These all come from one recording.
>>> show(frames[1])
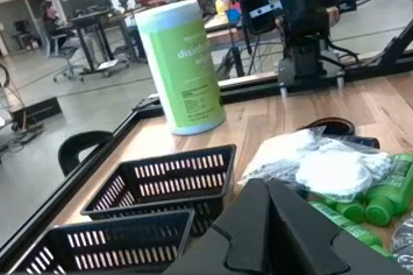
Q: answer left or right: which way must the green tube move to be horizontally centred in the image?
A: left
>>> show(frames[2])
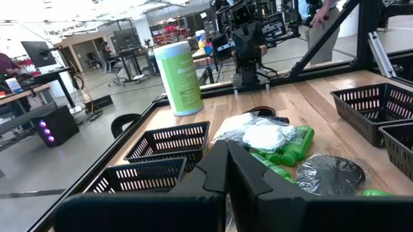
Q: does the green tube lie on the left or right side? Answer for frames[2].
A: right
